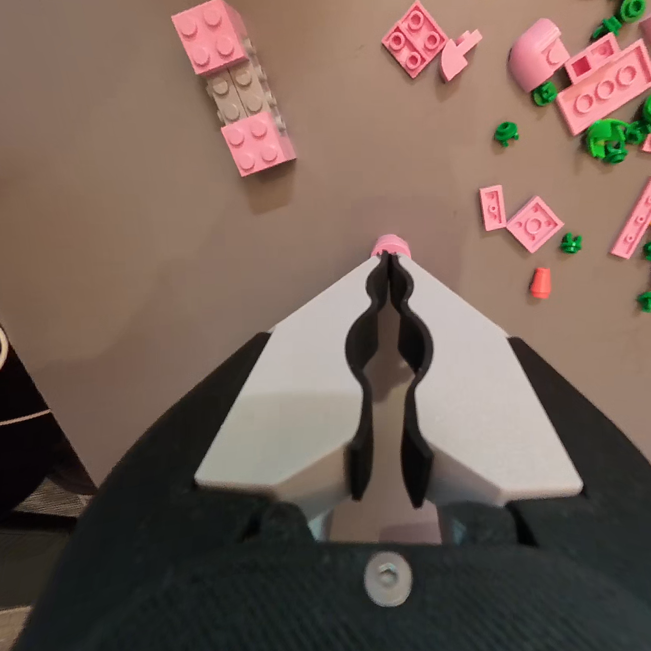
the spot at pixel (410, 529)–the spot at pixel (85, 368) distance (centimeters):
18
farther of the spot at pixel (385, 337) and the spot at pixel (410, 529):
spot at pixel (410, 529)
the spot at pixel (151, 482) depth from viewpoint (centimeters):
7
distance from the spot at pixel (123, 62) to the spot at pixel (151, 482) (centimeters):
15
d(the spot at pixel (601, 359), the spot at pixel (254, 635)) (centimeters):
18
